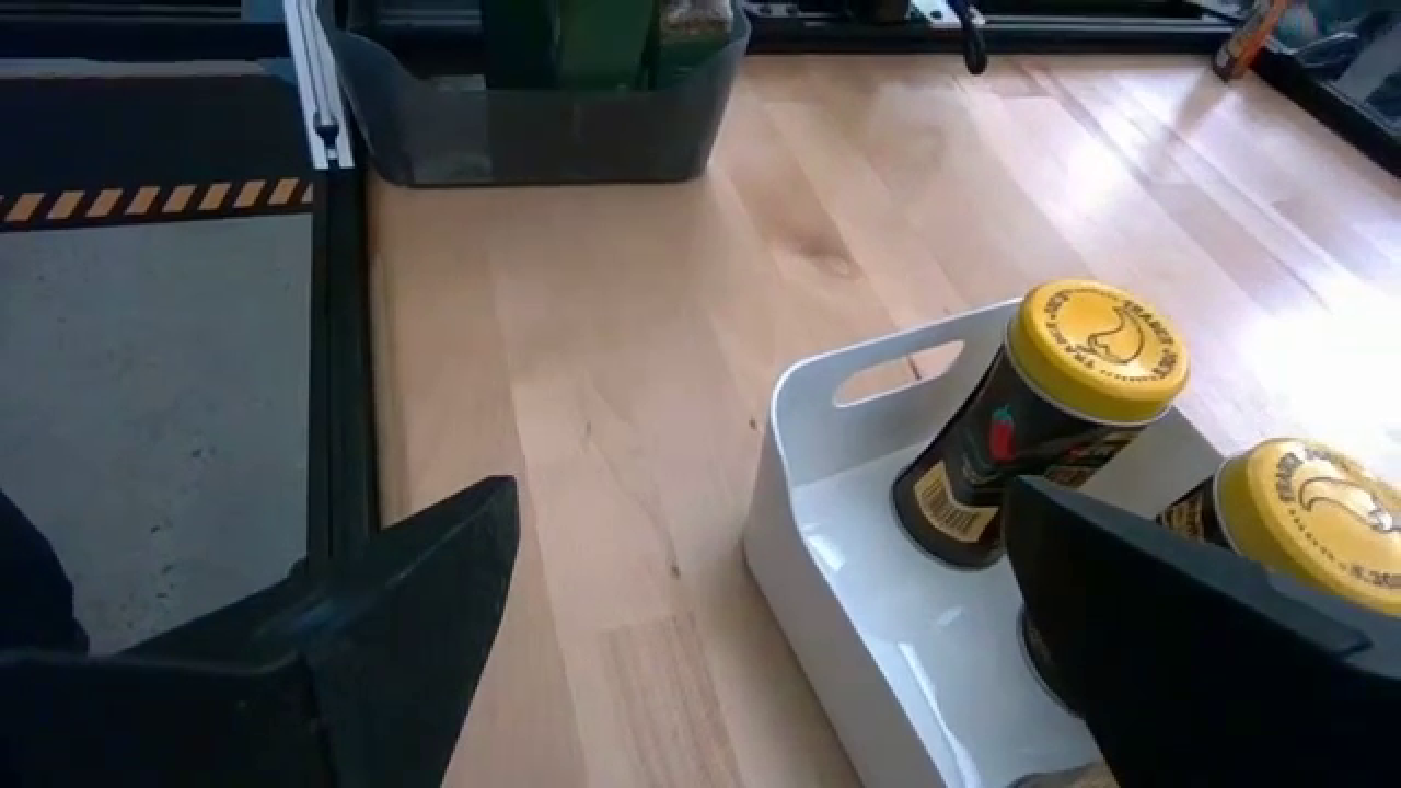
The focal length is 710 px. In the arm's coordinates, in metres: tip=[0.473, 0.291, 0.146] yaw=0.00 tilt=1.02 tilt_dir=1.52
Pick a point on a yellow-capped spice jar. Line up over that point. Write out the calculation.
Yellow-capped spice jar: pixel (1086, 373)
Spot straight below the gripper: (690, 734)
Error right in the image ≈ 0.097 m
Error up in the image ≈ 0.068 m
Image right, in the arm's axes = (cos(yaw), sin(yaw)) = (cos(0.00), sin(0.00)) = (1.000, 0.000)
Image up, in the arm's axes = (-sin(yaw), cos(yaw)) = (0.000, 1.000)
Move = error right × image right + error up × image up = 0.097 × (1.000, 0.000) + 0.068 × (0.000, 1.000) = (0.097, 0.068) m
Goal = tip + move = (0.473, 0.291) + (0.097, 0.068) = (0.570, 0.359) m
Distance to move = √(0.097² + 0.068²) = 0.118 m
Lined up to begin with (within 0.02 m)? 0.118 ≥ 0.02, so no
